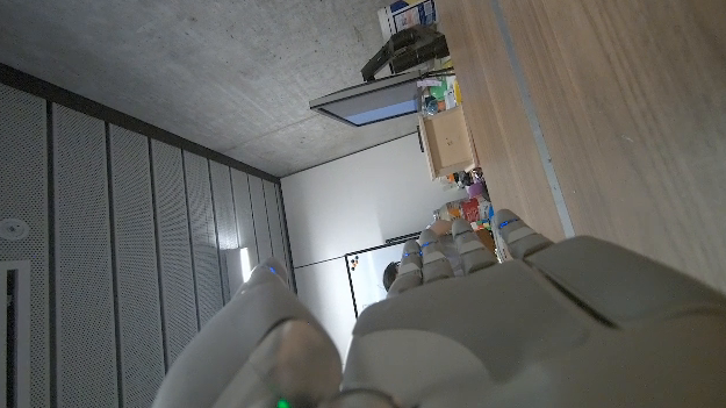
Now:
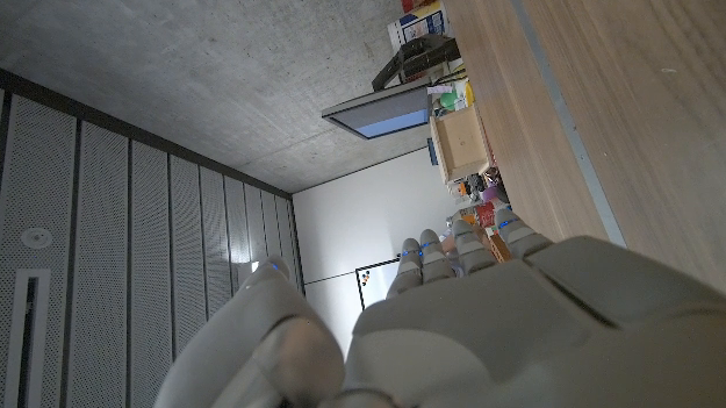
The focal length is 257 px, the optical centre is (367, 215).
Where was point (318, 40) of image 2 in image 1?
[306, 22]
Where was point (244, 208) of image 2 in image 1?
[231, 193]
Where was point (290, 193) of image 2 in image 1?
[279, 177]
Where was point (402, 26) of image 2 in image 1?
[392, 13]
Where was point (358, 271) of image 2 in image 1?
[347, 256]
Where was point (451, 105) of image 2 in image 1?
[441, 96]
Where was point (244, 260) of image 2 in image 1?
[233, 246]
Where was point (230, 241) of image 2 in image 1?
[217, 227]
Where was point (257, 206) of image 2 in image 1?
[244, 190]
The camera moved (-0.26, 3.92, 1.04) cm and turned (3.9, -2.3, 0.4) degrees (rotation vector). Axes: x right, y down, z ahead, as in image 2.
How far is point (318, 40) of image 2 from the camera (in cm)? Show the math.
Match in image 1: (306, 22)
Lens distortion: small, but non-square pixels can throw off triangulation
Depth by eye ≈ 115.4 cm
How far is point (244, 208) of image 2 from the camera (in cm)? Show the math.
Match in image 1: (231, 193)
Lens distortion: small
Corrected for the turn = (231, 193) rotated by (-3.9, 2.3, -0.4) degrees = (244, 212)
Parallax in y = 212 - 208 = 4 px, too small to triangulate
Depth by eye ≈ 199.3 cm
